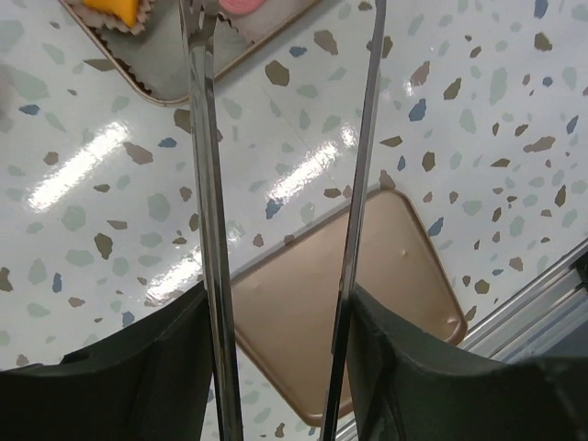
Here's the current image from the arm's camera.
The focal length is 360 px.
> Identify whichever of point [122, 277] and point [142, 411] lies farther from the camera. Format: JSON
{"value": "point [122, 277]"}
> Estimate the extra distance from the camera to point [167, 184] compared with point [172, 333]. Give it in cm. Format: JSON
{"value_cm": 17.0}
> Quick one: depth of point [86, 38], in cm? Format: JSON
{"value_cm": 22.0}
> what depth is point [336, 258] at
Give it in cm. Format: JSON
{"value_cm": 30.5}
